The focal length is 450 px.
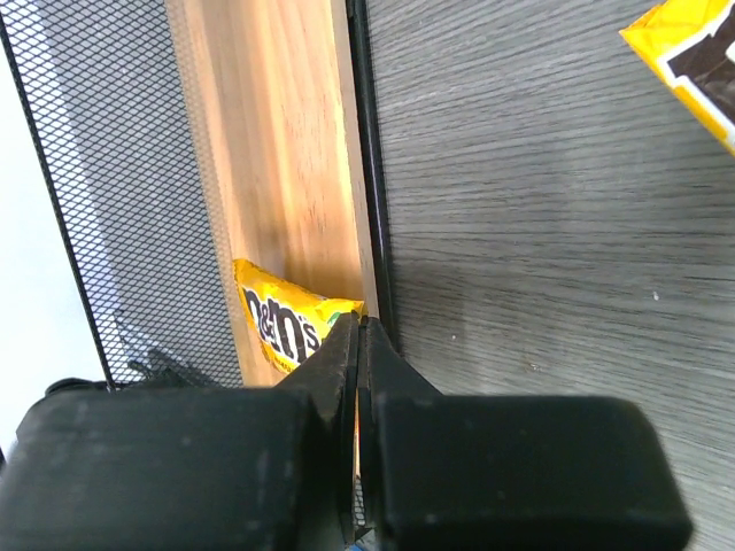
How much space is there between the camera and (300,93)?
18.6cm

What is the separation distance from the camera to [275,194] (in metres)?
0.22

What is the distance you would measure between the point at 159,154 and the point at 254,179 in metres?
0.19

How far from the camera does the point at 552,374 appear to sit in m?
0.15

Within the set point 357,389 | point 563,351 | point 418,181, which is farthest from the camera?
point 418,181

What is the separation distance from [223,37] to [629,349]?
22.2cm

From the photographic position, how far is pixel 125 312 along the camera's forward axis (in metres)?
0.65

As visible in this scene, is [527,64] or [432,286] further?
[432,286]

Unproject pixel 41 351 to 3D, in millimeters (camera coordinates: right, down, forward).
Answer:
(-496, 116, 674)

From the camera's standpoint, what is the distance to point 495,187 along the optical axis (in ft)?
0.48

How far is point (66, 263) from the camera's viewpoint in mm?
676

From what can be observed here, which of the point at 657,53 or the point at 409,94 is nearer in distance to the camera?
the point at 657,53

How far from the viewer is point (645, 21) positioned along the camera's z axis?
9.2 cm

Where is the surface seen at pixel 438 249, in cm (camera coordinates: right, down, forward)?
(2.6, -1.0, 17.2)

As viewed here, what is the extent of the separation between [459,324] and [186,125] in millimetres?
253

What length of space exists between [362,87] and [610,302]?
116 millimetres

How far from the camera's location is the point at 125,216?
516 mm
